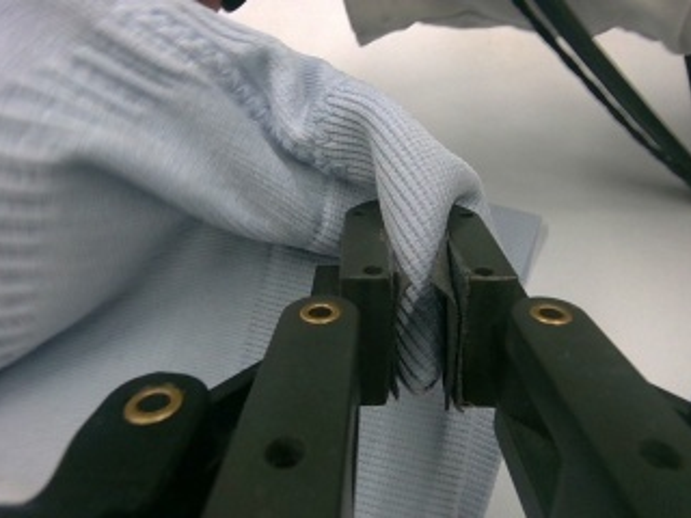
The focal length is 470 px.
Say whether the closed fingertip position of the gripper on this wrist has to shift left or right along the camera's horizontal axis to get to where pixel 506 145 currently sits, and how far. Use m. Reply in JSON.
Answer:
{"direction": "right", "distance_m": 0.065}

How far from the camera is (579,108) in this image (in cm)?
24.4

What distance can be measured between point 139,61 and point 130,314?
0.103 metres

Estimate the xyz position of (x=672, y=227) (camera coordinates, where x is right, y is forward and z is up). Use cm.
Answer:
(13.9, 18.9, 1.3)

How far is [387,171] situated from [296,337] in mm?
46

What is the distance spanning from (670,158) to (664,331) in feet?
0.278

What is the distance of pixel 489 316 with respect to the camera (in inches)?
3.11

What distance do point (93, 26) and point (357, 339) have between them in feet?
0.392

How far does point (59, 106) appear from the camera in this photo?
0.132 meters

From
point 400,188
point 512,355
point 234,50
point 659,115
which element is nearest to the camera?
point 512,355

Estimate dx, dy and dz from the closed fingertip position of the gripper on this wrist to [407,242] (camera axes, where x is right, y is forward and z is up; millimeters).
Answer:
(-5, -16, 5)

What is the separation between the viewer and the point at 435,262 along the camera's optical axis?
94 mm

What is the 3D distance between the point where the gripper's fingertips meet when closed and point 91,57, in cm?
10.5

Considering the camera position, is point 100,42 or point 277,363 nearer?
point 277,363

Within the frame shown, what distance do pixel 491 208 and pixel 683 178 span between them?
0.284 ft

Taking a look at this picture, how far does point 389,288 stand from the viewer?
0.265ft

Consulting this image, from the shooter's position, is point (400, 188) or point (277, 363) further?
point (400, 188)

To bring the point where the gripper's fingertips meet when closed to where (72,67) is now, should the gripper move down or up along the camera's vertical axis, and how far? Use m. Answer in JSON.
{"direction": "up", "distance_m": 0.054}

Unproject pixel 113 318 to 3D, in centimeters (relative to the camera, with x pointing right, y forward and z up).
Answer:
(-9.2, 19.3, -2.4)

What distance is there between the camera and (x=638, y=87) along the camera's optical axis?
0.809 feet

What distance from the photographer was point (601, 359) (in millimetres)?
62

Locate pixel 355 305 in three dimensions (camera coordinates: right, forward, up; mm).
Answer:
(2, 81, -8)

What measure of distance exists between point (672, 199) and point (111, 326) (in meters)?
0.245

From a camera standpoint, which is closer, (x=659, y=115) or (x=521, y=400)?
(x=521, y=400)

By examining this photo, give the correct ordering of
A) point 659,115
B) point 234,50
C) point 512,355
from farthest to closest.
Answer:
point 659,115
point 234,50
point 512,355

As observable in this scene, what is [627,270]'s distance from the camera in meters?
0.180

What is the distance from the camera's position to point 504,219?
205 mm
